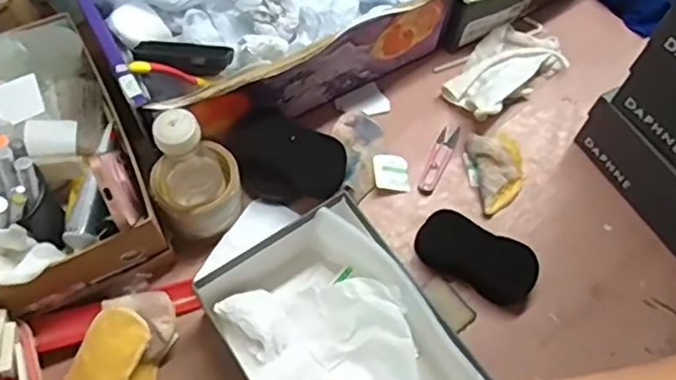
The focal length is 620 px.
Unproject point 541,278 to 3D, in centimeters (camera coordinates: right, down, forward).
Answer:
(22.0, 9.4, 69.0)

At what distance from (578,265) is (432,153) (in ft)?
0.670

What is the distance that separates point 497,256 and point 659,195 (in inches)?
7.46

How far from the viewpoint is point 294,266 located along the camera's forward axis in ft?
2.248

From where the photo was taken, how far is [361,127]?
75.1 cm

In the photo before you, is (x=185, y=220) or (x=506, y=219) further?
(x=506, y=219)

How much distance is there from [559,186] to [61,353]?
577 millimetres

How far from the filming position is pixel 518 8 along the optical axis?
799 mm

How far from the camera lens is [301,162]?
26.88 inches

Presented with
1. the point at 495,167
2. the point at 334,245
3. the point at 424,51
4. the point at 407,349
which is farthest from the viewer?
the point at 424,51

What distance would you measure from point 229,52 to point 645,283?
0.525 metres

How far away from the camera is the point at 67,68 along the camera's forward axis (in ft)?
2.283

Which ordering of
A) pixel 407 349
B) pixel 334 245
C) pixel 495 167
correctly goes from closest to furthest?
pixel 407 349 < pixel 334 245 < pixel 495 167

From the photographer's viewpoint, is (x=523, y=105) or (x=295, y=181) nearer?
(x=295, y=181)

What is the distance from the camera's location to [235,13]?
0.737 metres

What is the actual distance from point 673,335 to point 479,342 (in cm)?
20.5

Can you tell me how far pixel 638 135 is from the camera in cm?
67.4

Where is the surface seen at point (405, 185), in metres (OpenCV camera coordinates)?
(0.078, -0.007, 0.731)

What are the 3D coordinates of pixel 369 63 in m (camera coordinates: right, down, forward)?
(0.038, -0.155, 0.744)

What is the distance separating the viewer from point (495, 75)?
0.774 metres

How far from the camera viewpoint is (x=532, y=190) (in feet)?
2.439

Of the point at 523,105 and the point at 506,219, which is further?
the point at 523,105

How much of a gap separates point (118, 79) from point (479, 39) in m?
0.468
